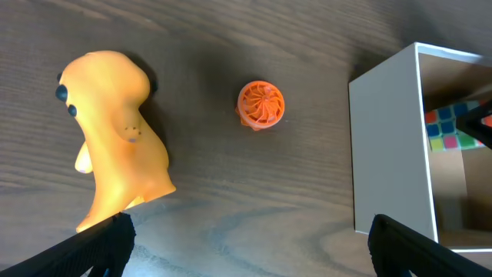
For alignment with the orange toy at (260, 108), what lateral step should the arm take? In inches, please.
It comes to 0.5 inches right.

Approach-axis distance from fingertips to the orange toy at (260, 108), please. In inches, please.
7.1 inches from the fingertips.

